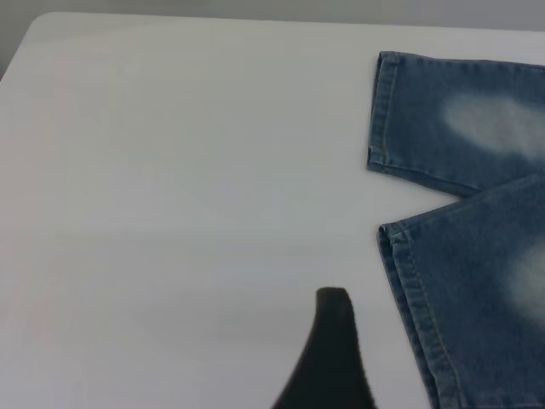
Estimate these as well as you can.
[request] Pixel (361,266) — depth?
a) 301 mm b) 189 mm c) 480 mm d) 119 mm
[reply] c
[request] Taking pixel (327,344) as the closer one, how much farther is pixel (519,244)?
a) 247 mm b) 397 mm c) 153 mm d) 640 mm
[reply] b
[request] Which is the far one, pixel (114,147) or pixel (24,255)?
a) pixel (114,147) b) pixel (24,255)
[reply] a
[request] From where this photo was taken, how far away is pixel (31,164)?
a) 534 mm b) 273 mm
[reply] a
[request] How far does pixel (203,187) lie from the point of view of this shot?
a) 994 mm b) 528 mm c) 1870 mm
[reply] b
